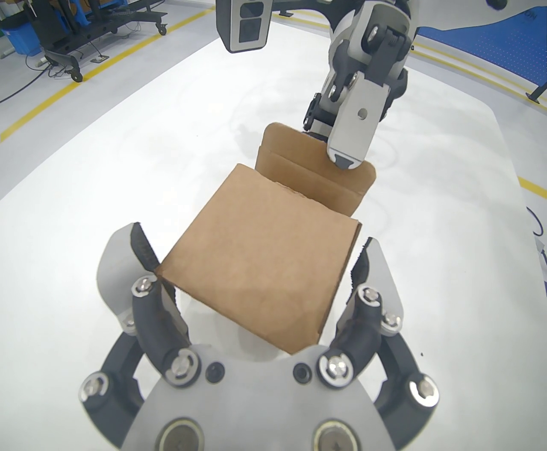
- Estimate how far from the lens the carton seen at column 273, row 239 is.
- roughly 10.9 centimetres
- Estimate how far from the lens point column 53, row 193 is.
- roughly 19.8 centimetres
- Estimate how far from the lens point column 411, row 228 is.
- roughly 22.2 centimetres
